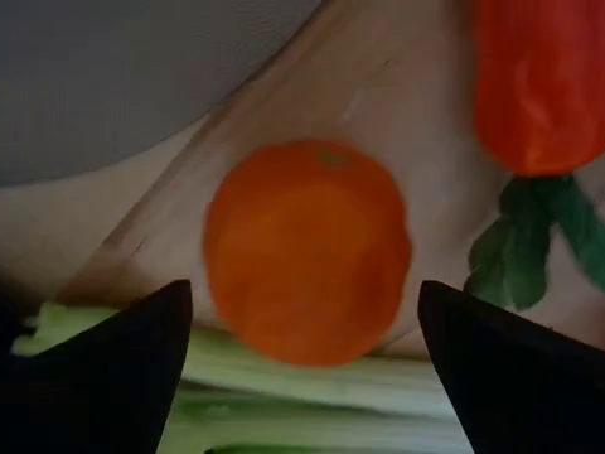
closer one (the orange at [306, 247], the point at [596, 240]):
the orange at [306, 247]
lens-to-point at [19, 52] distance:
0.14 m
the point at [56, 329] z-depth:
0.17 m
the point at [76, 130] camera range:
0.15 m
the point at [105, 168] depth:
0.16 m
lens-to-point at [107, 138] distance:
0.15 m
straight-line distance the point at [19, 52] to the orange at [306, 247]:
0.12 m
